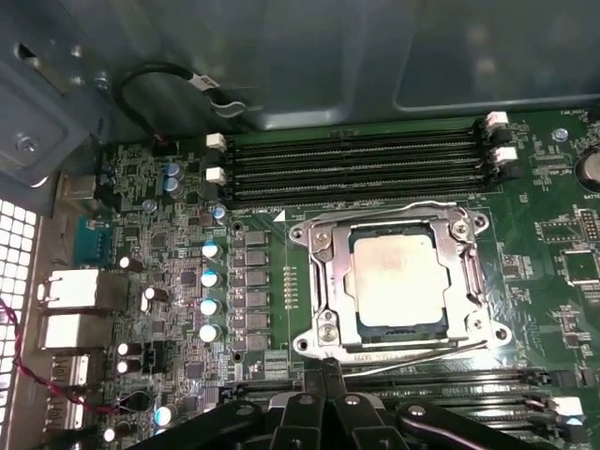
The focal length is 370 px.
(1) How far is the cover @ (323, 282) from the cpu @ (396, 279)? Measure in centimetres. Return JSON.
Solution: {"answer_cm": 3.5}
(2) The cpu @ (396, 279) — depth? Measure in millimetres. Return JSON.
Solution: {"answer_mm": 177}
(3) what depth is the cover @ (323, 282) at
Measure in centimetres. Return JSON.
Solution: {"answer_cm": 18.2}
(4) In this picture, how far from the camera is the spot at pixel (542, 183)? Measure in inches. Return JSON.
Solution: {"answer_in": 7.7}
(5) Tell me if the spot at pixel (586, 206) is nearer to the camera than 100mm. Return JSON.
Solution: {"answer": false}
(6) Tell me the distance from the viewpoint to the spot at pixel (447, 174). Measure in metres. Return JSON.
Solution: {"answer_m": 0.196}
